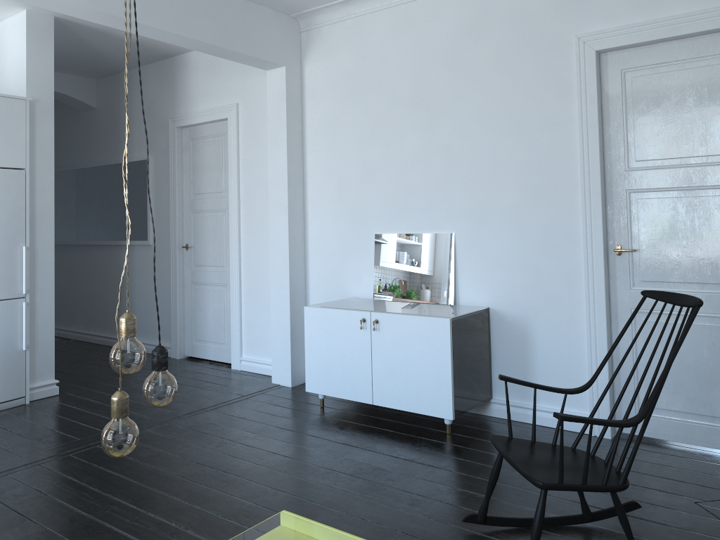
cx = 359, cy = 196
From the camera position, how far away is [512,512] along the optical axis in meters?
2.80

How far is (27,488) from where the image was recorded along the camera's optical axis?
320cm

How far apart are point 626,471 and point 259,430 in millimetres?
2420

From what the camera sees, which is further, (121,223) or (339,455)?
(121,223)

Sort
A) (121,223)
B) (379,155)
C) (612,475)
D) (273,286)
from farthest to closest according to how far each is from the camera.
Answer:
1. (121,223)
2. (273,286)
3. (379,155)
4. (612,475)

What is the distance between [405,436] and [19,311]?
3.08 m

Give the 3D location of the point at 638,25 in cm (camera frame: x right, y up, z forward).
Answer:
(164, 101, 366)

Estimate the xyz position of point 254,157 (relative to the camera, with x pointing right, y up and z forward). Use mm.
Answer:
(-961, 357, 5658)

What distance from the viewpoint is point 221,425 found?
413cm

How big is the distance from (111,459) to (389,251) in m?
2.29

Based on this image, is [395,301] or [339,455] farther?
[395,301]

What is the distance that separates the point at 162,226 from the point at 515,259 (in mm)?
3898

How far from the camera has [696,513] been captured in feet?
9.04

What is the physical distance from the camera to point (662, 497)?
9.58 ft

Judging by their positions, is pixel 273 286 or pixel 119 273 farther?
pixel 119 273

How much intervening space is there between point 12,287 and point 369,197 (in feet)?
9.17

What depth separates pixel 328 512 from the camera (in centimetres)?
285

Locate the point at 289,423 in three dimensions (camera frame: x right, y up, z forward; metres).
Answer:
(-0.47, -1.52, 4.14)

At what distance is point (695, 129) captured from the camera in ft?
11.6

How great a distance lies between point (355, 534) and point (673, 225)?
2433 mm

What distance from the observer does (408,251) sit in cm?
461

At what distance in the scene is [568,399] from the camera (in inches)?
153

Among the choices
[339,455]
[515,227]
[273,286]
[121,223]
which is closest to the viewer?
[339,455]
